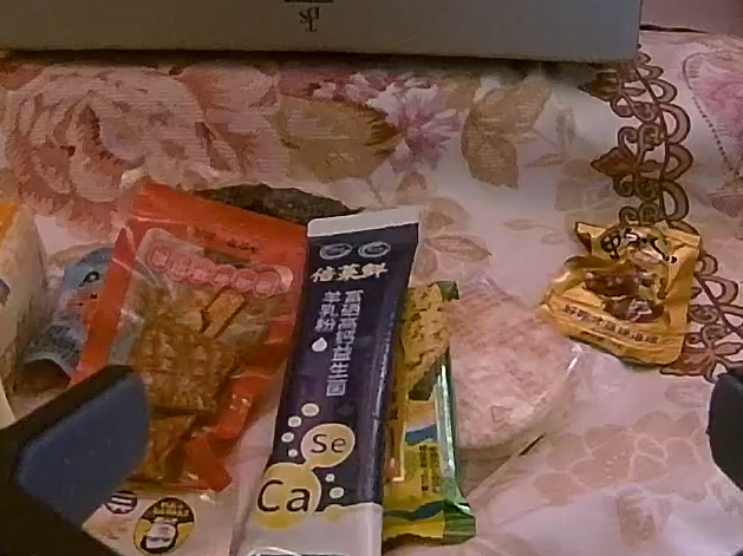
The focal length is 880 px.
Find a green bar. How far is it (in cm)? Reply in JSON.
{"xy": [423, 407], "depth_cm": 26.8}
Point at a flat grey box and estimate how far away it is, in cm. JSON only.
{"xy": [305, 24], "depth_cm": 42.2}
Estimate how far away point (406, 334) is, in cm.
29.4
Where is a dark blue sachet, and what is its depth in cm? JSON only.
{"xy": [340, 384], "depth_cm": 26.8}
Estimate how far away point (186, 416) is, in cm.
27.3
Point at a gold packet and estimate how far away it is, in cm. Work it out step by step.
Position in the image: (624, 289)
Edge pixels: (558, 278), (688, 301)
Apparent span = √((688 - 558)² + (301 - 278)²) = 132 px
Physical span ≈ 5.8 cm
Distance from the camera = focal length × physical span / apparent span = 880 × 5.8 / 132 = 38.7 cm
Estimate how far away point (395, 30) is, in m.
0.423
